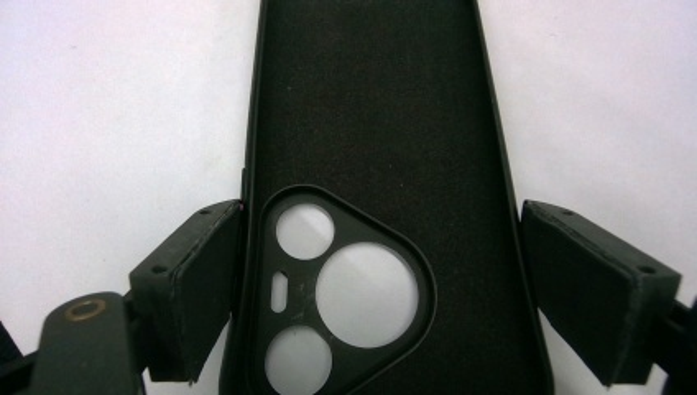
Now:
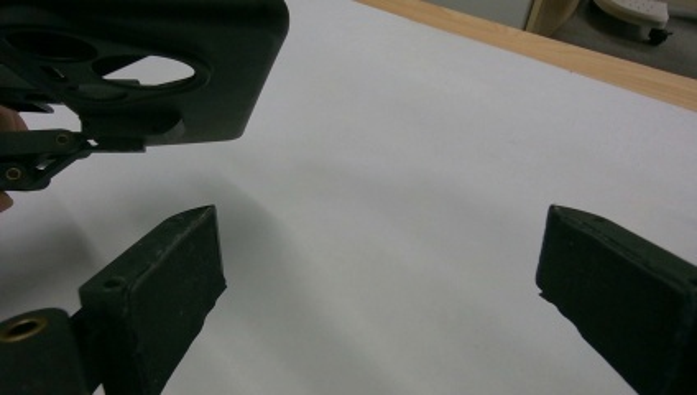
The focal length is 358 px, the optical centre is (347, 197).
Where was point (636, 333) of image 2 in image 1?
on the gripper
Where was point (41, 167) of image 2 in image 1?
moved
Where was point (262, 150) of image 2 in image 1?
out of view
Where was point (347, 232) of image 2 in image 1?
out of view
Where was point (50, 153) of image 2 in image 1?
moved
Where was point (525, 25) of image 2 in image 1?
out of view
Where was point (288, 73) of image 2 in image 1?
out of view
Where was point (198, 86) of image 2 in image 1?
moved
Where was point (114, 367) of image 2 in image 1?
on the gripper
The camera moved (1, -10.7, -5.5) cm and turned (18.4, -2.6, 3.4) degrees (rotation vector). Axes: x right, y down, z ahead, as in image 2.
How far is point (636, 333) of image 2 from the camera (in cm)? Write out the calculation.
Match in image 1: it moves with the camera, so can't triangulate
Depth ≈ 5.9 cm
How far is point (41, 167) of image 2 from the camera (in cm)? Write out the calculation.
Match in image 1: it moved, so can't triangulate
Depth ≈ 15.4 cm
